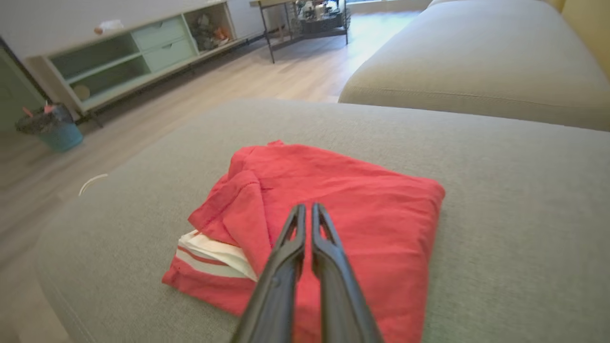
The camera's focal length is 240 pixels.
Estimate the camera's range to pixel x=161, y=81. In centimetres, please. 219.4 cm
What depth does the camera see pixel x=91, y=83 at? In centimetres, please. 171.8 cm
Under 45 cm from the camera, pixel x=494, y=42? No
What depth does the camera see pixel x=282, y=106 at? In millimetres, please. 461 mm
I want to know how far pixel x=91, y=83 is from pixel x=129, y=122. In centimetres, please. 47.8 cm
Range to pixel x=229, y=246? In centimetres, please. 19.6 cm
